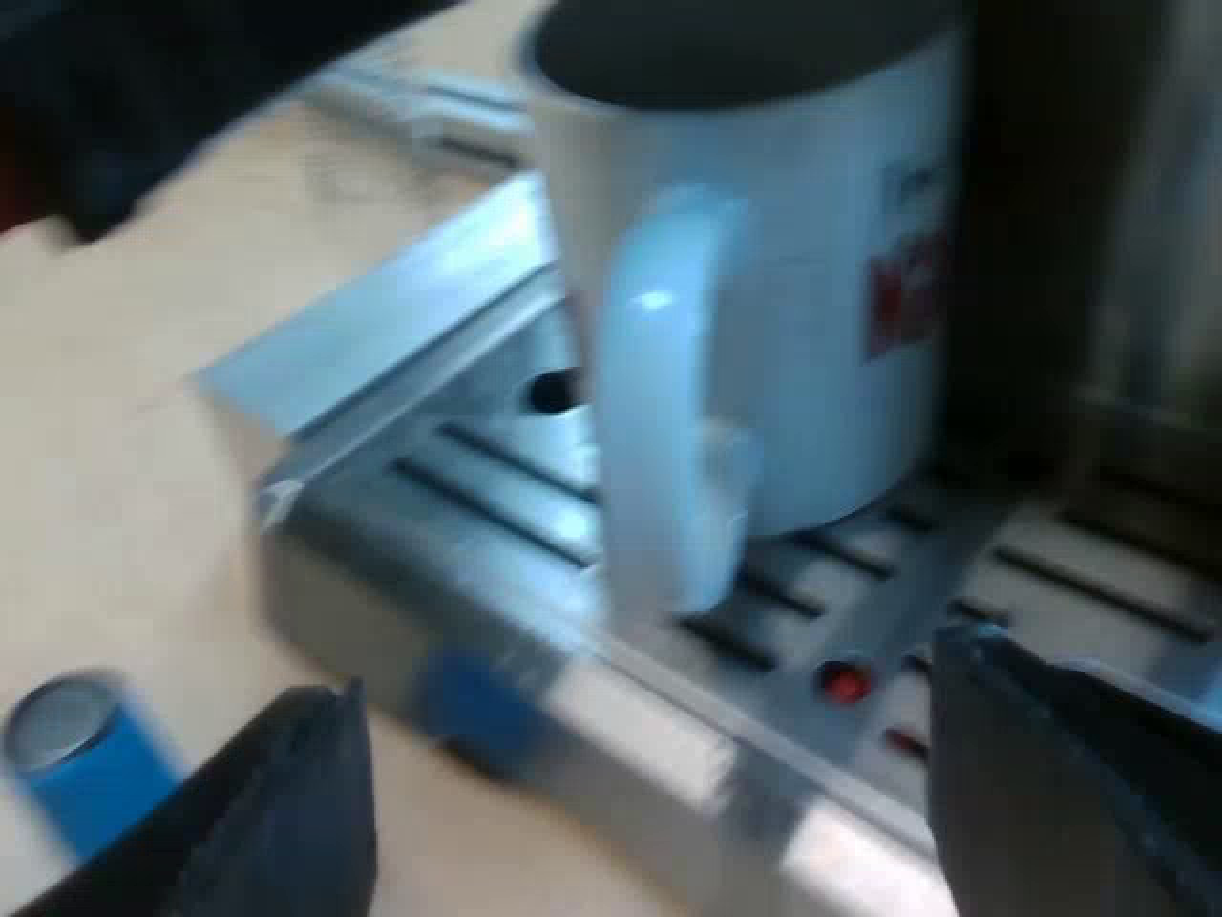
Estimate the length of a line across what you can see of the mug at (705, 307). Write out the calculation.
Actual size ~ 7.1 cm
Endpoints: (571, 307), (940, 307)
Size in pixels = 940 - 571 = 369 px
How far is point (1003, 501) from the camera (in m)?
0.242
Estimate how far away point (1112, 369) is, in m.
0.246
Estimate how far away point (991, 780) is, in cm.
10.8
